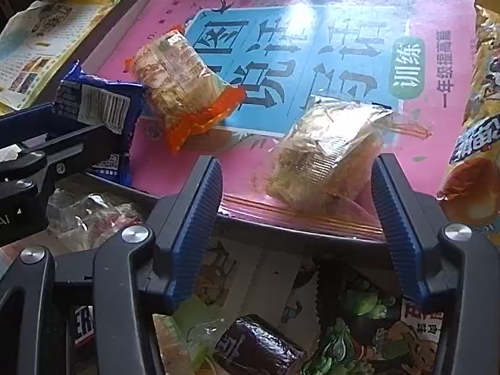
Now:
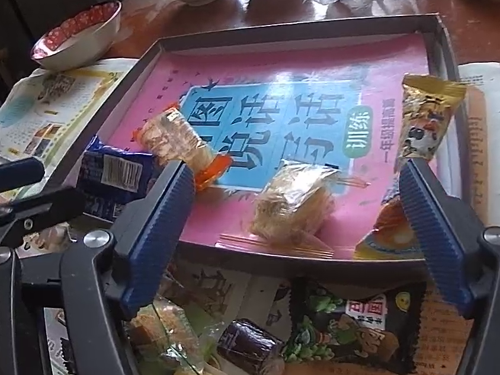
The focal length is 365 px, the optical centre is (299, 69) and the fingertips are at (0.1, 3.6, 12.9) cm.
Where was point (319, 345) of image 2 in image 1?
[358, 361]
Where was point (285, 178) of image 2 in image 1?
[319, 119]
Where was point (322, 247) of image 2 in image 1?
[365, 219]
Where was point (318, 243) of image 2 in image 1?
[360, 213]
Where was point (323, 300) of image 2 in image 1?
[367, 298]
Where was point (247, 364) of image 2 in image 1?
out of view
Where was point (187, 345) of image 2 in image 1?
[171, 354]
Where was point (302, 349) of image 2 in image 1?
[333, 367]
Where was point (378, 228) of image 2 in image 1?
[448, 197]
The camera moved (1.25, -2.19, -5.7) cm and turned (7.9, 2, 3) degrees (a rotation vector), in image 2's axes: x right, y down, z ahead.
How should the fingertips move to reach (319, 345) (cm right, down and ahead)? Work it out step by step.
Match in image 1: (358, 361)
Lens distortion: large, but it has little effect on this depth
Without the rotation = (358, 361) rotated by (-7.9, -2, -3) degrees = (371, 448)
Shift in y = 448 - 345 = 103 px
Pixels from centre = 448 - 69 = 379 px
Depth = (focal length * move down - pixels from centre * move ahead) / shift = (365 * (-2.19) - 379 * (-5.7)) / 103 = (-799.35 - (-2160.3)) / 103 = 1360.95 / 103 = 13.2 cm
Right of the camera: about 0.9 cm
Down from the camera: about 12.7 cm
Offset = (right, down, depth) - fingertips = (0.9, 12.7, 13.2) - (0.1, 3.6, 12.9) = (0.8, 9.1, 0.3) cm
Between the fingers? no
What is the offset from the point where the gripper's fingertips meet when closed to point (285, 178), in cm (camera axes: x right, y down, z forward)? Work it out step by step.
Match in image 1: (319, 119)
Lens distortion: small
Without the rotation = (319, 119) rotated by (-7.9, -2, -3) degrees = (311, 171)
Shift in x = 311 - 285 = 26 px
Pixels from centre = 311 - 299 = 12 px
Depth = (focal length * move right - pixels from centre * move ahead) / shift = (365 * 1.25 - 12 * (-5.7)) / 26 = (456.25 - (-68.4)) / 26 = 524.65 / 26 = 20.2 cm
Right of the camera: about -0.8 cm
Down from the camera: about 6.3 cm
Offset = (right, down, depth) - fingertips = (-0.8, 6.3, 20.2) - (0.1, 3.6, 12.9) = (-0.9, 2.7, 7.3) cm
Between the fingers? no
